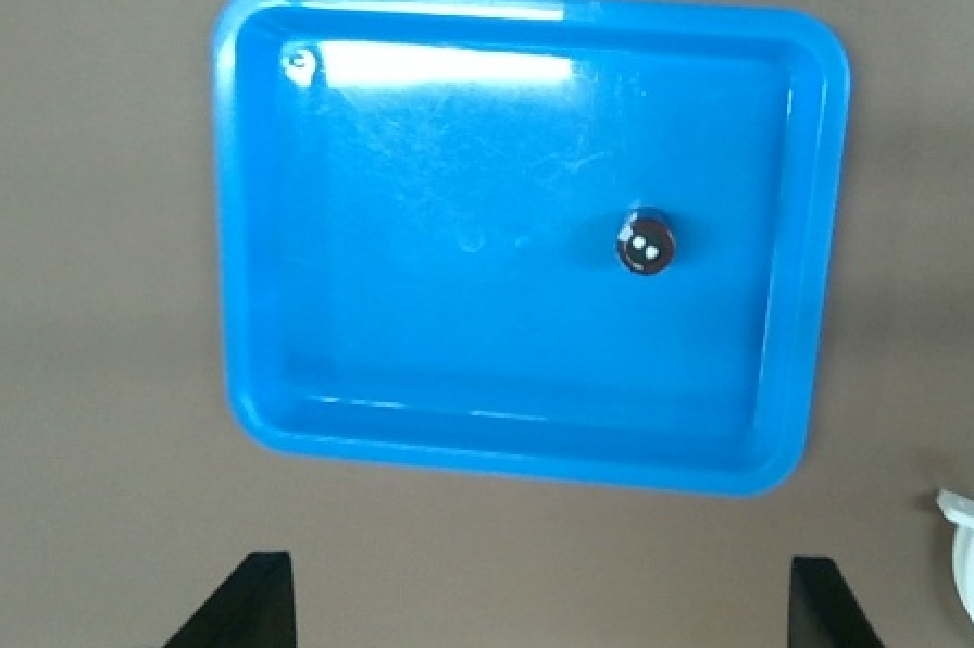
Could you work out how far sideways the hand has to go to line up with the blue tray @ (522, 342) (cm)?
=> 3 cm left.
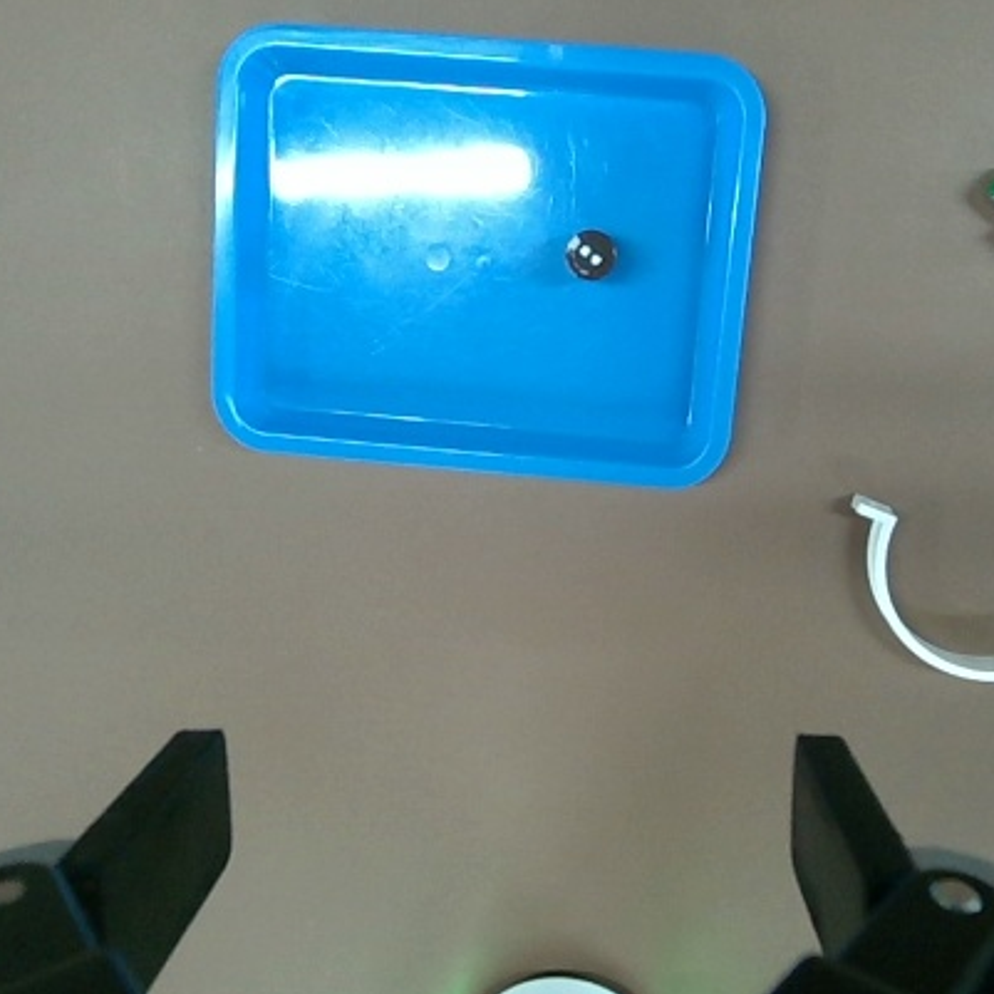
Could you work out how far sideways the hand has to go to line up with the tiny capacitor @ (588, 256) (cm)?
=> 2 cm right.
